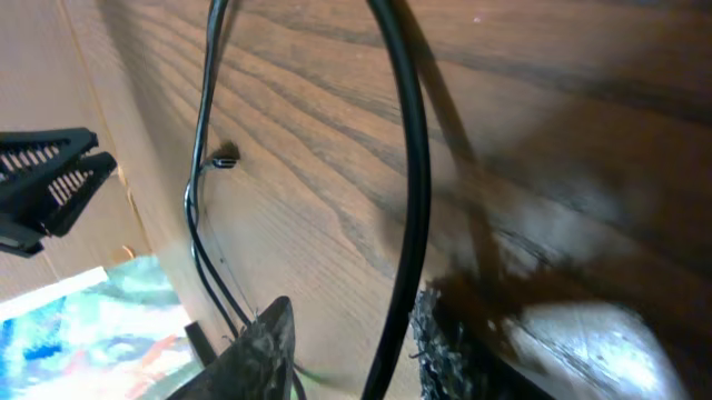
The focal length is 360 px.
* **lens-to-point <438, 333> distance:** 7 cm
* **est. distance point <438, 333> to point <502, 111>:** 5 cm
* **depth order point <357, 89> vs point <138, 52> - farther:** Point <138, 52>
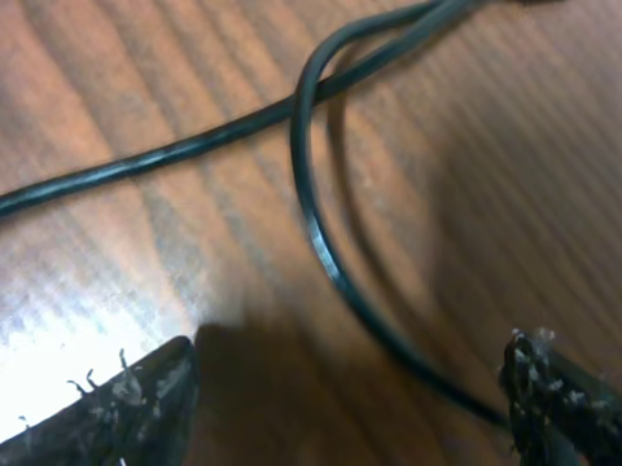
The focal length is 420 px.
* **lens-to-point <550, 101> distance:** 12 cm
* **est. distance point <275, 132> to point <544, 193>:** 8 cm
